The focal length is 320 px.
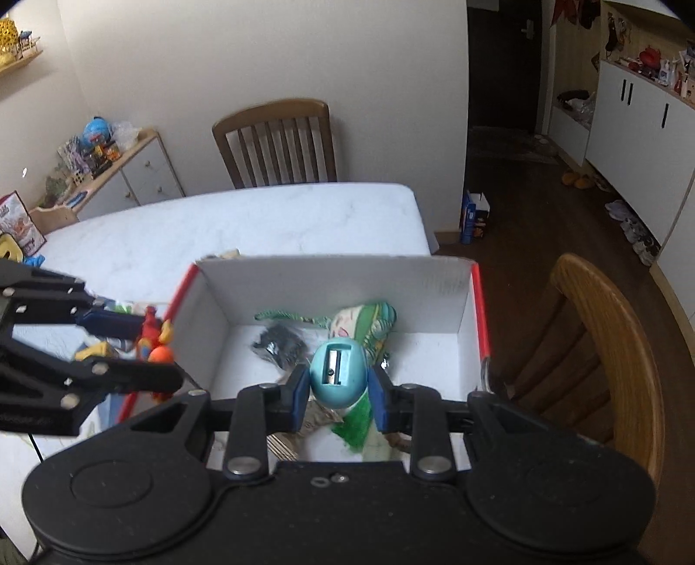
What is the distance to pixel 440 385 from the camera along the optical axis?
30.6 cm

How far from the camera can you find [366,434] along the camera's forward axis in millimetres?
277

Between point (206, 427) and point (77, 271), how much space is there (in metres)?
0.74

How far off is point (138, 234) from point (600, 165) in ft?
8.33

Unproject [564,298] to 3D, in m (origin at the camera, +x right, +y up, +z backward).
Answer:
(0.341, -0.002, -0.408)

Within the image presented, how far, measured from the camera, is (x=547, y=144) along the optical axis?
2.07 metres

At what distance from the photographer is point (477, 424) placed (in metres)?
0.08

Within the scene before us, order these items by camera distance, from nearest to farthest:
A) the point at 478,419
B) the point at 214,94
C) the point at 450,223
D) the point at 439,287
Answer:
the point at 478,419
the point at 439,287
the point at 214,94
the point at 450,223

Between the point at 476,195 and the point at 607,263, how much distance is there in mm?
852

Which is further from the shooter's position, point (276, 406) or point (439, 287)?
point (439, 287)

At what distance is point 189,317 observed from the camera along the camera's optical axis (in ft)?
0.99

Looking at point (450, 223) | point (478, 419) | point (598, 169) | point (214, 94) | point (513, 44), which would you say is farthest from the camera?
point (513, 44)

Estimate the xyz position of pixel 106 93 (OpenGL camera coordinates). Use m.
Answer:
(-1.046, 0.910, -0.938)

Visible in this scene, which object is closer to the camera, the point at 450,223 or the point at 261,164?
the point at 261,164

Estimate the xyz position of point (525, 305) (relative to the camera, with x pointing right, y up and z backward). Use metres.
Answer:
(0.790, -0.037, -1.224)

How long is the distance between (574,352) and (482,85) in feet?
7.38

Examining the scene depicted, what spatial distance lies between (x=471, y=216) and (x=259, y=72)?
1.10 meters

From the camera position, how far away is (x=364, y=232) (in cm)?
47.9

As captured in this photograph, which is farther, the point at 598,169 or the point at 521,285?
the point at 598,169

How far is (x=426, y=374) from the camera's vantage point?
1.037ft

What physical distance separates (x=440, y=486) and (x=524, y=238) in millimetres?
1762

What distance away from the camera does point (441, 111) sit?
1045 mm

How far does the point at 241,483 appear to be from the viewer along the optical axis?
0.167ft
